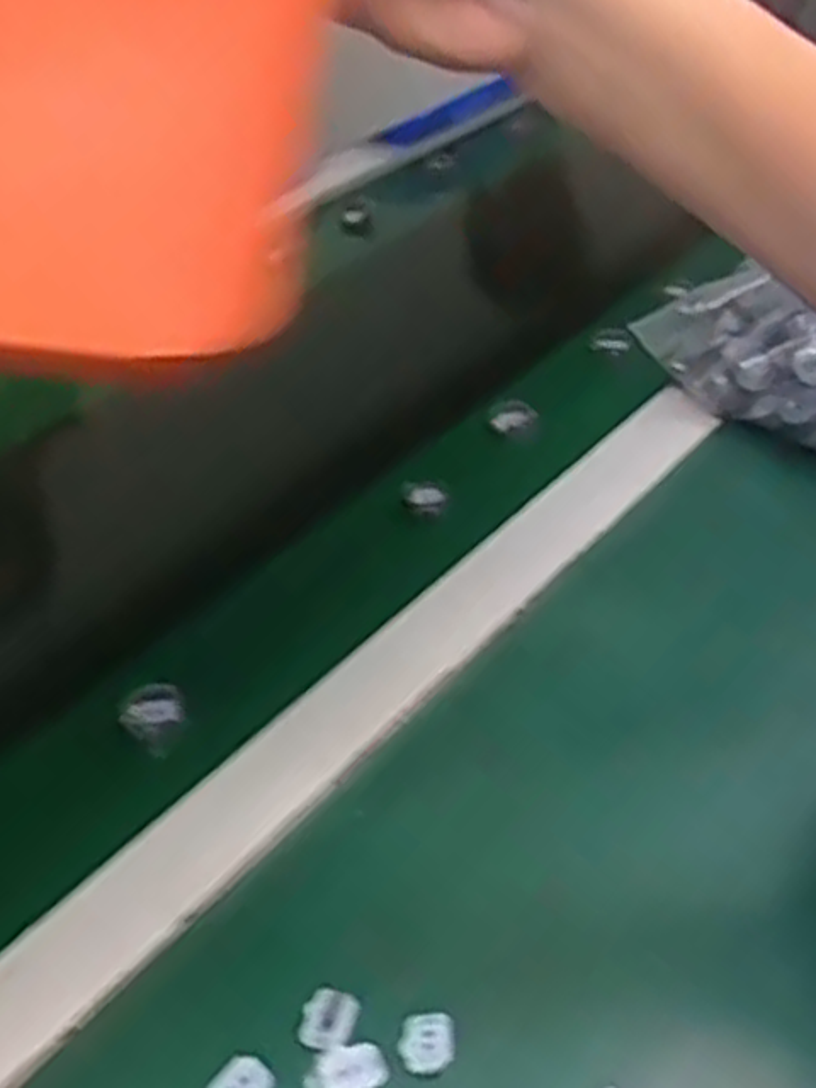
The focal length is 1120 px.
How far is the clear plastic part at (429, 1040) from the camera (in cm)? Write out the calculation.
Edges: (426, 1012), (426, 1076)
Real size ≈ 2.4 cm
Size in the image = 1076 - 1012 = 64 px
Distance = focal length × real size / size in the image = 1120 × 2.4 / 64 = 42.0 cm
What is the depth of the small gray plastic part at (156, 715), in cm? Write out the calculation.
Edges: (177, 687), (133, 738)
Real size ≈ 3.4 cm
Size in the image = √((177 - 133)² + (738 - 687)²) = 67 px
Distance = focal length × real size / size in the image = 1120 × 3.4 / 67 = 56.8 cm
